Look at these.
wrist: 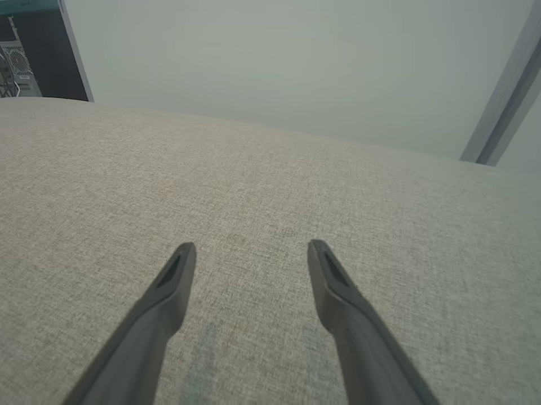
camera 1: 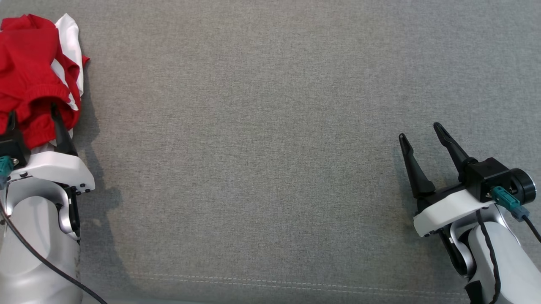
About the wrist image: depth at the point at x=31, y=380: 10.2 centimeters.
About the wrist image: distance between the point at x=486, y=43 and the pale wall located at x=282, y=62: 34.6 centimeters.
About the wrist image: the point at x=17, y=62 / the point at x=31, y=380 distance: 144.8 centimeters.
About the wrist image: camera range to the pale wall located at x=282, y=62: 58.6 centimeters.
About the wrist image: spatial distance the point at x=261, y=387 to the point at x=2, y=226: 20.0 centimeters.
